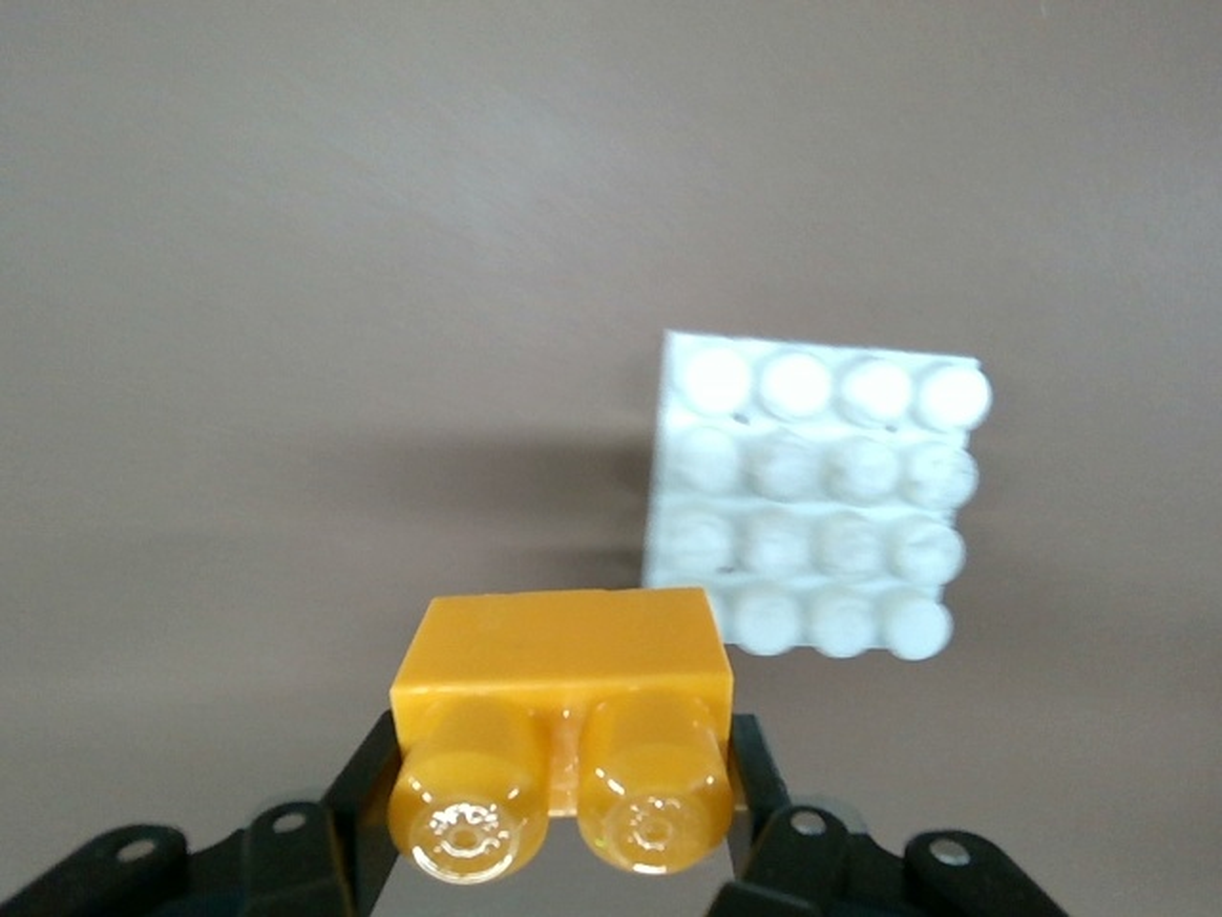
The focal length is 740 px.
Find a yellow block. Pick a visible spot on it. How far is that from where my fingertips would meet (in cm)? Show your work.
Where the fingertips would meet: at (570, 746), depth ≈ 16.4 cm
Yellow block: at (541, 705), depth ≈ 13.3 cm
Ahead = object depth - fingertip depth = 13.3 - 16.4 = -3.1 cm
Right of the fingertips ≈ -0.3 cm
Down from the fingertips ≈ -1.9 cm
Total distance = √(ahead² + right² + down²) = √((-3.1)² + (-0.3)² + (-1.9)²) = 3.6 cm
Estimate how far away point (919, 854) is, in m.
0.104
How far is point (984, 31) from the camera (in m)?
0.279
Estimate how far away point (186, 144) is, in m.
0.260
